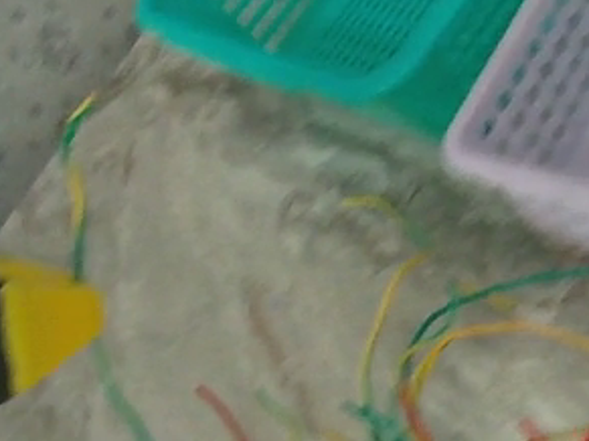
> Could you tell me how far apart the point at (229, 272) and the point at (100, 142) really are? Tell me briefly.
The estimated distance from the point at (100, 142) to the point at (229, 272) is 23.7 centimeters.
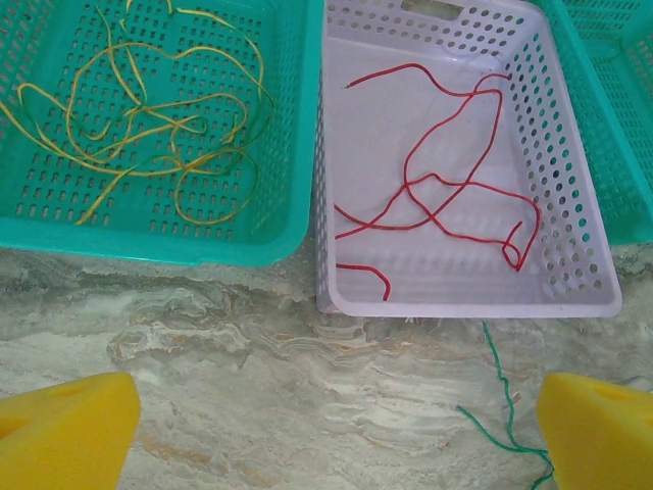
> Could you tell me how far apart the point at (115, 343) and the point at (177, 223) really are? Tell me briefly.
The estimated distance from the point at (177, 223) to the point at (115, 343) is 10.6 centimeters.
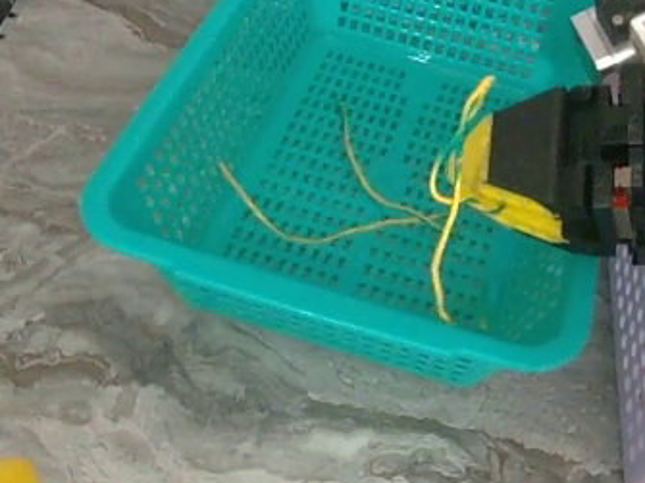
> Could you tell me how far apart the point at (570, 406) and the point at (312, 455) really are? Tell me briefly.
The estimated distance from the point at (312, 455) to the point at (570, 406) is 15.8 centimeters.
